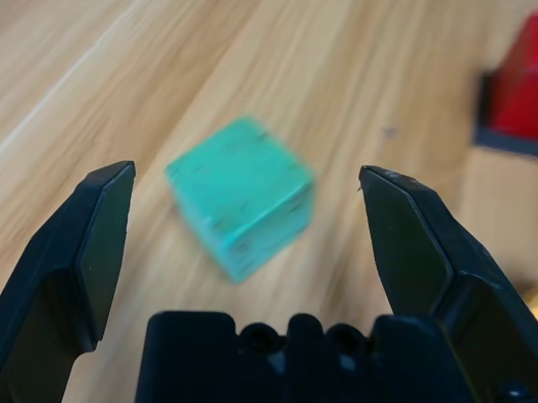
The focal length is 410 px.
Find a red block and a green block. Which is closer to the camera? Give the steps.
Red block: pixel (520, 89), depth ≈ 16.5 cm
Green block: pixel (243, 189), depth ≈ 13.3 cm
Depths: 13.3 < 16.5
Answer: green block
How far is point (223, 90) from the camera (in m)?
0.224
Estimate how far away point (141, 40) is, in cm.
26.3
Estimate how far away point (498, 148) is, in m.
0.175
